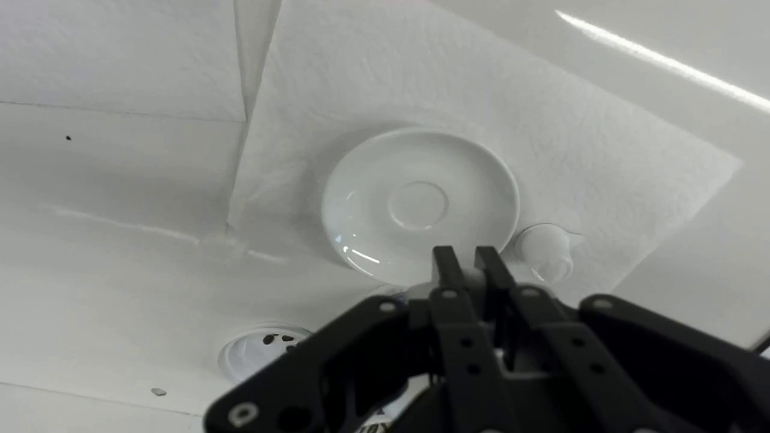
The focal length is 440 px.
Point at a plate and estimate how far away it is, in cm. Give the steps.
Location: (418, 162)
Opposite edges: (328, 239), (504, 164)
Apparent size = √((504 − 328)² + (239 − 164)²) = 191 px
Actual size ≈ 12.2 cm
Depth = focal length × actual size ÷ apparent size = 440 × 12.2 ÷ 191 = 28.1 cm
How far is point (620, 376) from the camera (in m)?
0.087
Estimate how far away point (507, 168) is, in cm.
26.1
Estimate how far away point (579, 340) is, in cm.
9.8
